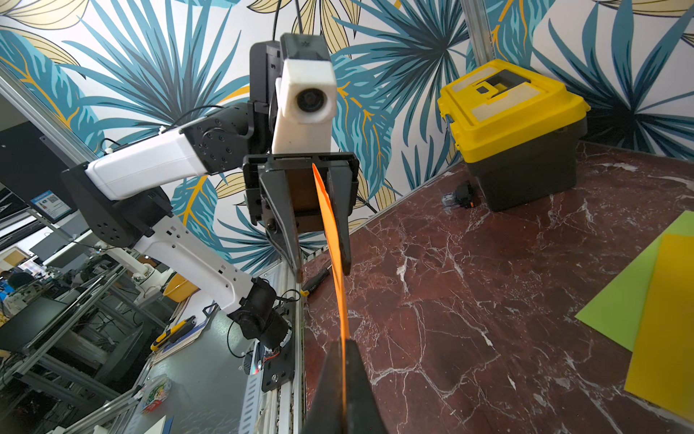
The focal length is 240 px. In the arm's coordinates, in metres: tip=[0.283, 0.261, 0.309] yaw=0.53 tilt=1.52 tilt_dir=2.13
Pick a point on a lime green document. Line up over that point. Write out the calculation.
Lime green document: pixel (613, 311)
Going straight down, the gripper lands: below the image
Error right in the image: about 0.222 m
Error up in the image: about 0.147 m
Image right, in the arm's axes = (cos(yaw), sin(yaw)) = (cos(0.53), sin(0.53)) = (0.863, 0.506)
Image up, in the arm's axes = (-sin(yaw), cos(yaw)) = (-0.506, 0.863)
Move = error right * image right + error up * image up = 0.222 * (0.863, 0.506) + 0.147 * (-0.506, 0.863) = (0.117, 0.239) m
Goal = tip + move = (0.283, 0.261) + (0.117, 0.239) = (0.400, 0.500) m
Length of the move = sqrt(0.117^2 + 0.239^2) = 0.266 m
Lined up already (within 0.02 m)? 0.266 >= 0.02, so no
